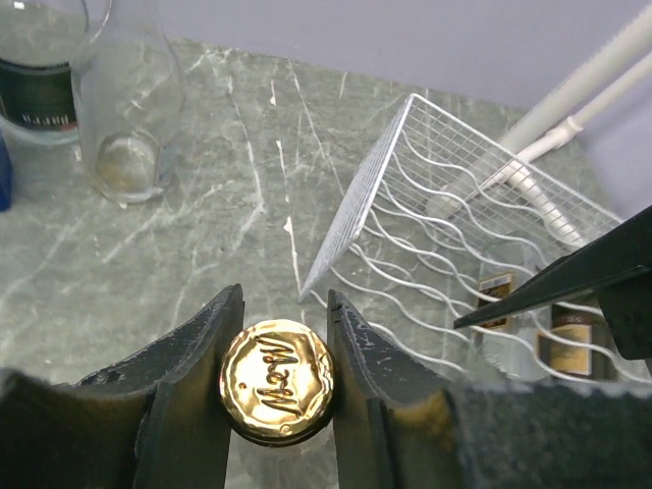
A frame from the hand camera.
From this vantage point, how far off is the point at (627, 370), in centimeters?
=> 47.3 centimeters
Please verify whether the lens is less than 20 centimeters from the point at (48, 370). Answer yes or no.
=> No
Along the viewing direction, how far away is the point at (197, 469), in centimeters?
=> 8.5 centimeters
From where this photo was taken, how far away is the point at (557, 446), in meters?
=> 0.032 meters
